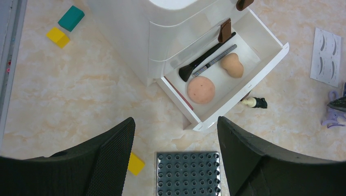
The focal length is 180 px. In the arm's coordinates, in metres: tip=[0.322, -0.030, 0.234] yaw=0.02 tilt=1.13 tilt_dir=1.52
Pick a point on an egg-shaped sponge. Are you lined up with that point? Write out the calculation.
Egg-shaped sponge: at (232, 65)
Going straight down, the gripper lands at: (159, 134)
Error right in the picture ≈ 0.146 m
Error up in the picture ≈ 0.139 m
Picture right, in the arm's axes = (cos(yaw), sin(yaw)) = (cos(0.02), sin(0.02)) = (1.000, 0.020)
Picture up, in the arm's axes = (-sin(yaw), cos(yaw)) = (-0.020, 1.000)
Move = error right × picture right + error up × picture up = 0.146 × (1.000, 0.020) + 0.139 × (-0.020, 1.000) = (0.143, 0.142) m
Target = tip + move = (0.322, -0.030) + (0.143, 0.142) = (0.465, 0.112) m
Distance to move = √(0.143² + 0.142²) = 0.202 m
Lined up (within 0.02 m)? 0.202 ≥ 0.02, so no
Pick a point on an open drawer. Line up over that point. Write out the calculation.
Open drawer: at (228, 104)
Going straight down, the gripper lands at: (159, 134)
Error right in the picture ≈ 0.116 m
Error up in the picture ≈ 0.049 m
Picture right, in the arm's axes = (cos(yaw), sin(yaw)) = (cos(0.02), sin(0.02)) = (1.000, 0.020)
Picture up, in the arm's axes = (-sin(yaw), cos(yaw)) = (-0.020, 1.000)
Move = error right × picture right + error up × picture up = 0.116 × (1.000, 0.020) + 0.049 × (-0.020, 1.000) = (0.115, 0.051) m
Target = tip + move = (0.322, -0.030) + (0.115, 0.051) = (0.437, 0.021) m
Distance to move = √(0.115² + 0.051²) = 0.126 m
Lined up already (within 0.02 m)? 0.126 ≥ 0.02, so no
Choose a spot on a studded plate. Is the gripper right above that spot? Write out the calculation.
Studded plate: at (188, 173)
Going straight down, the gripper lands at: (159, 134)
Error right in the picture ≈ 0.060 m
Error up in the picture ≈ -0.075 m
Picture right, in the arm's axes = (cos(yaw), sin(yaw)) = (cos(0.02), sin(0.02)) = (1.000, 0.020)
Picture up, in the arm's axes = (-sin(yaw), cos(yaw)) = (-0.020, 1.000)
Move = error right × picture right + error up × picture up = 0.060 × (1.000, 0.020) + (-0.075) × (-0.020, 1.000) = (0.061, -0.074) m
Target = tip + move = (0.322, -0.030) + (0.061, -0.074) = (0.383, -0.104) m
Distance to move = √(0.061² + (-0.074)²) = 0.096 m
Lined up (within 0.02 m)? 0.096 ≥ 0.02, so no
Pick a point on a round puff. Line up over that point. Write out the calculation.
Round puff: at (200, 89)
Going straight down, the gripper lands at: (159, 134)
Error right in the picture ≈ 0.081 m
Error up in the picture ≈ 0.088 m
Picture right, in the arm's axes = (cos(yaw), sin(yaw)) = (cos(0.02), sin(0.02)) = (1.000, 0.020)
Picture up, in the arm's axes = (-sin(yaw), cos(yaw)) = (-0.020, 1.000)
Move = error right × picture right + error up × picture up = 0.081 × (1.000, 0.020) + 0.088 × (-0.020, 1.000) = (0.079, 0.090) m
Target = tip + move = (0.322, -0.030) + (0.079, 0.090) = (0.401, 0.060) m
Distance to move = √(0.079² + 0.090²) = 0.120 m
Lined up already (within 0.02 m)? 0.120 ≥ 0.02, so no
